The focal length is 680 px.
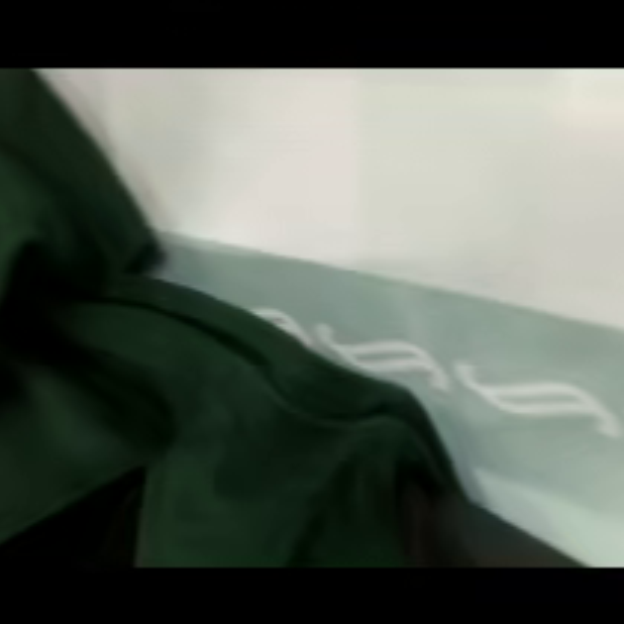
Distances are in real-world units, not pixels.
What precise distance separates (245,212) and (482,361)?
6.6 cm

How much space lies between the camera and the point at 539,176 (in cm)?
13.2

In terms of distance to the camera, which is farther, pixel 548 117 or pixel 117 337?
pixel 117 337

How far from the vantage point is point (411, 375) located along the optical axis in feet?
0.53

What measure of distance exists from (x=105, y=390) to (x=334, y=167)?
0.09 m

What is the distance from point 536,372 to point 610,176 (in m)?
0.04

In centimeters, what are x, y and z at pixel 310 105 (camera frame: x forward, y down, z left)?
(15.1, -4.4, 0.0)

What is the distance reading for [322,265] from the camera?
16.3cm

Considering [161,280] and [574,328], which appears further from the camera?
[161,280]

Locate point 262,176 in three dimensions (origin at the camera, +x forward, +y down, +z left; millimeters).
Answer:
(162, -32, 12)

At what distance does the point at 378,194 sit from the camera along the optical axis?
14.9cm

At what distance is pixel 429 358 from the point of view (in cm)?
15.8

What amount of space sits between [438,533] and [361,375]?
4.2cm

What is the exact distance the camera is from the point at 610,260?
0.13 metres

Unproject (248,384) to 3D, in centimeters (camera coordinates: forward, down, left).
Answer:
(18.1, 2.0, 1.7)

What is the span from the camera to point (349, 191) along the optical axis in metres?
0.15

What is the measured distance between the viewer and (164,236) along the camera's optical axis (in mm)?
184

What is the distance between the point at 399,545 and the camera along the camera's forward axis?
173 mm

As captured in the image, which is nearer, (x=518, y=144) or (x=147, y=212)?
(x=518, y=144)

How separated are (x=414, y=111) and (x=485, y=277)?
0.119 feet
